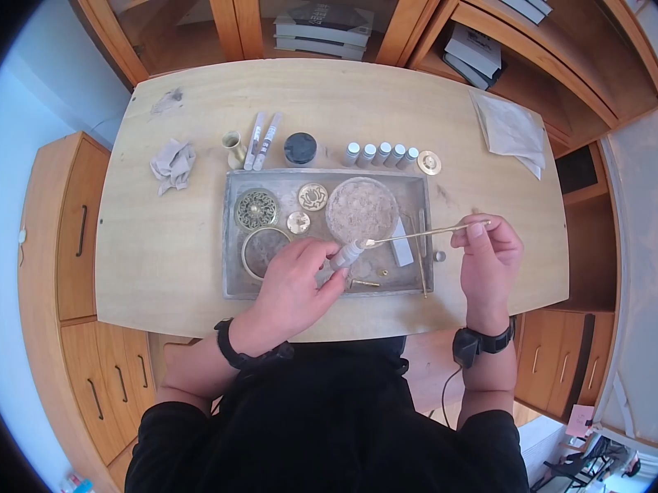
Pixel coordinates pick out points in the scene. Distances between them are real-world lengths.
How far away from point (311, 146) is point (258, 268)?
0.193 metres

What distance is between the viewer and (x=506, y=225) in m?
0.221

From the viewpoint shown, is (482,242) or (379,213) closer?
(482,242)

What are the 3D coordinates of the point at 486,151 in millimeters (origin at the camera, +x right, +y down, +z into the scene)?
(325, -198, 423)

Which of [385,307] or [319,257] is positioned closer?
[319,257]

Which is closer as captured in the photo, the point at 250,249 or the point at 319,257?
the point at 319,257

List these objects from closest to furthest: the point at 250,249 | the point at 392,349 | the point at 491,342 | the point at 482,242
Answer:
the point at 482,242
the point at 491,342
the point at 250,249
the point at 392,349

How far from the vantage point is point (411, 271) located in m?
0.384

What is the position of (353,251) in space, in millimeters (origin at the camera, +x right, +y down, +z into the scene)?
(28, 6, 290)

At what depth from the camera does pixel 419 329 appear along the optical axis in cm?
39.7

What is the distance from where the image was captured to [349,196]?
0.332 meters

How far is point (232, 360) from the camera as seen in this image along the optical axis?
0.898 ft

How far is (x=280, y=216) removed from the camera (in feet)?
1.211

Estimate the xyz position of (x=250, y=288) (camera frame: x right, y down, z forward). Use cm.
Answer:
(-11.5, 6.1, 35.5)

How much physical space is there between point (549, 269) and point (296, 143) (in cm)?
58.1

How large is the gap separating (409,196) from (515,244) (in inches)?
7.86

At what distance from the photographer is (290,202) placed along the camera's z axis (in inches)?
14.68

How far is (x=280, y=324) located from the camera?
0.258 m

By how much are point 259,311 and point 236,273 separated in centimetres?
10.8

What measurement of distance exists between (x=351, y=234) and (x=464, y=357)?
22.6cm

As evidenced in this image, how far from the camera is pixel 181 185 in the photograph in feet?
1.151

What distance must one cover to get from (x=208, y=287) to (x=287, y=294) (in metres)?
0.176

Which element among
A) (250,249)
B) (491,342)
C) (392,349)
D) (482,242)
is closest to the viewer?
(482,242)
